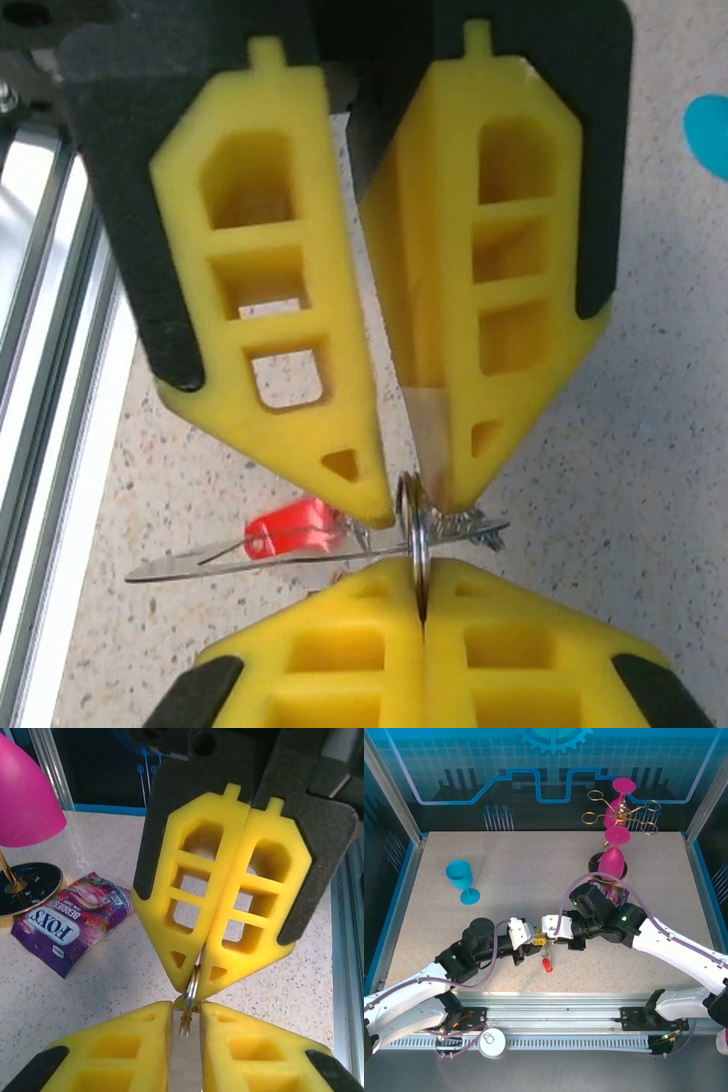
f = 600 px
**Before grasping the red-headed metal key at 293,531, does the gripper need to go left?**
Yep.

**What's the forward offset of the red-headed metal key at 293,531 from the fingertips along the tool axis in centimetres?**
About 14.4 cm.

